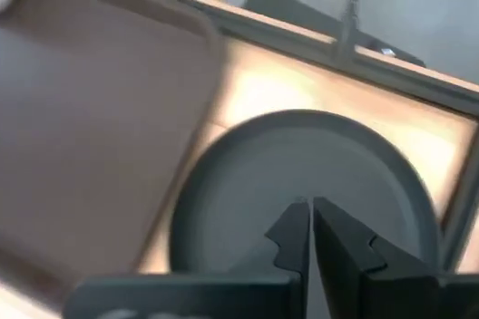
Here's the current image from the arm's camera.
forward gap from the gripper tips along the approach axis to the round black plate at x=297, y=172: 180 millimeters
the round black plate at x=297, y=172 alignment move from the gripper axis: 9 millimeters right, 60 millimeters down
